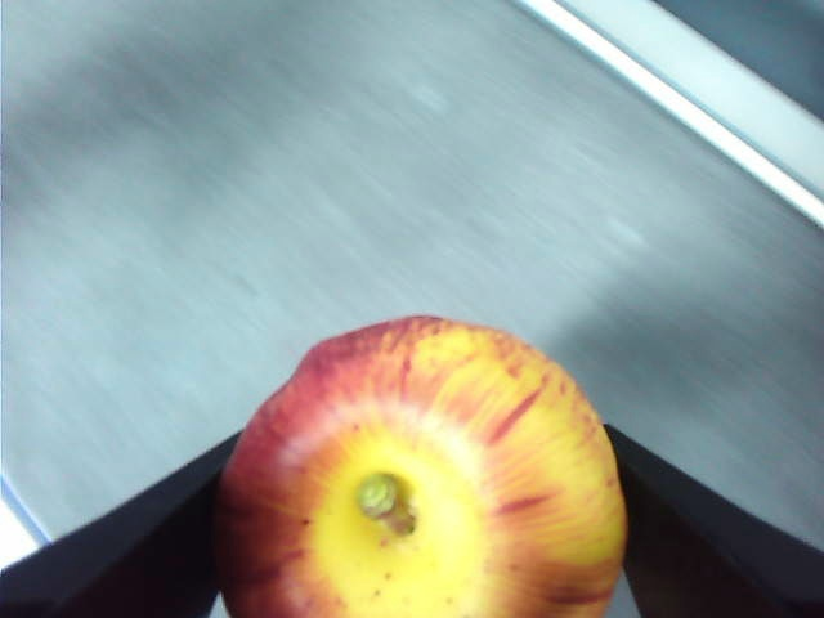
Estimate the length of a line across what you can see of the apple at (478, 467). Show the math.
Actual span ≈ 6.2 cm
Edge pixels: (227, 467), (616, 467)
Span in pixels = 616 − 227 = 389 px
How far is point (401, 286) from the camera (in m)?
0.284
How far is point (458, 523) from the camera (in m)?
0.081
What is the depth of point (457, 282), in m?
0.281
